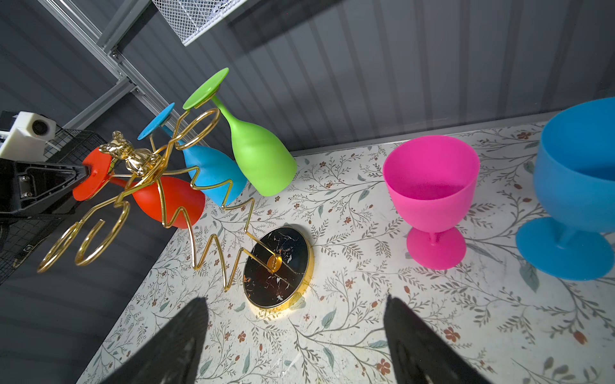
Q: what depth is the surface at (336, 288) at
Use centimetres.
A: 35.8
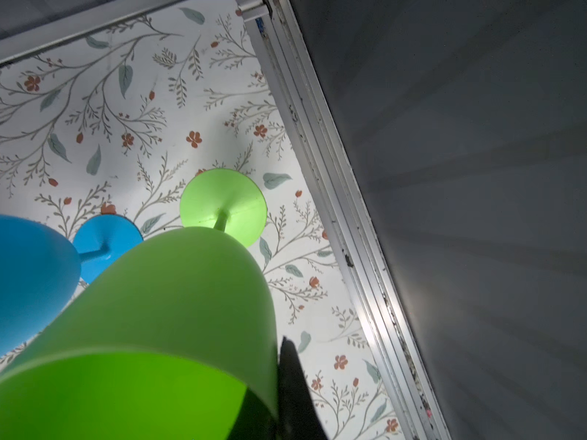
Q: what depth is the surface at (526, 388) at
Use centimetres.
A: 19.5
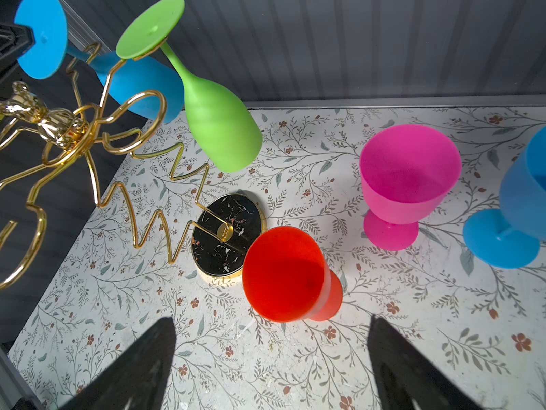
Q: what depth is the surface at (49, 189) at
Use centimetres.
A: 61.1
